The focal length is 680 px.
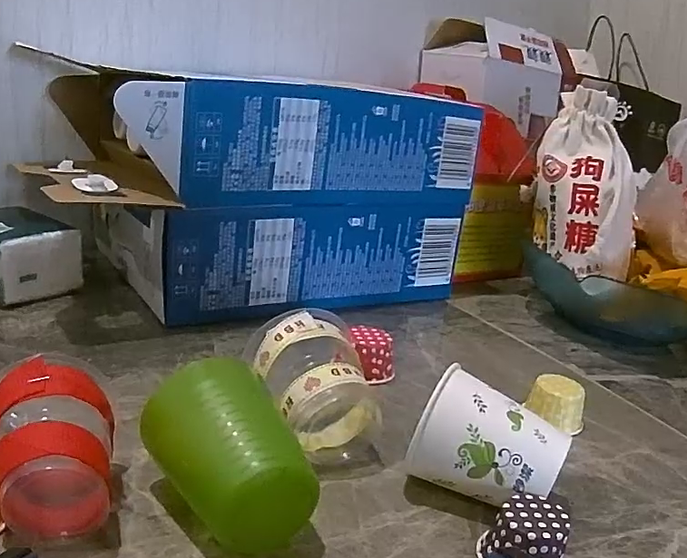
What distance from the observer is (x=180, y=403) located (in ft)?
1.045

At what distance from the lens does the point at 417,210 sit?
648 millimetres

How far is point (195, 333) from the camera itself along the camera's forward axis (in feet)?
1.787

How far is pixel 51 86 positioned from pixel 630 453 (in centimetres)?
64.5

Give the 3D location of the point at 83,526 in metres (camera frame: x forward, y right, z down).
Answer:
(0.285, -0.122, 0.114)

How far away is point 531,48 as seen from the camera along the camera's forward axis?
89.4 centimetres

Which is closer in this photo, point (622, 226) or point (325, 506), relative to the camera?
point (325, 506)

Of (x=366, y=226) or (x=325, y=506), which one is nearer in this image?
(x=325, y=506)

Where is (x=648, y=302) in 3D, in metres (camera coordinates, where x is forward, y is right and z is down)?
(0.585, 0.283, 0.012)

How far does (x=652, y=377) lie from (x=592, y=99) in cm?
27.8

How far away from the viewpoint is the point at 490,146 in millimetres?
719

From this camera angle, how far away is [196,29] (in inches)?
29.13

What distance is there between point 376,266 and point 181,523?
365 mm

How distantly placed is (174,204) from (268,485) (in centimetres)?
27.8

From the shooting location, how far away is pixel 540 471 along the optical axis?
1.102 ft

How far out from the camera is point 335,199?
1.937ft

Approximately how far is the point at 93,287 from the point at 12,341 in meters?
0.136

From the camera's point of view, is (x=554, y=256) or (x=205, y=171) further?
(x=554, y=256)

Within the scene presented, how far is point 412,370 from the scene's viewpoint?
53.0cm

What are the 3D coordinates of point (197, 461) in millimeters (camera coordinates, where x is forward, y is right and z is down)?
(298, -67, 83)

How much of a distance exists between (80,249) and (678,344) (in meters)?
0.622

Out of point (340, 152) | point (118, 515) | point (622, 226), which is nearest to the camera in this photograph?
point (118, 515)

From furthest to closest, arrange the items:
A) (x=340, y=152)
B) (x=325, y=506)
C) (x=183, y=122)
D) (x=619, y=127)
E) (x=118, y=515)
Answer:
(x=619, y=127), (x=340, y=152), (x=183, y=122), (x=325, y=506), (x=118, y=515)
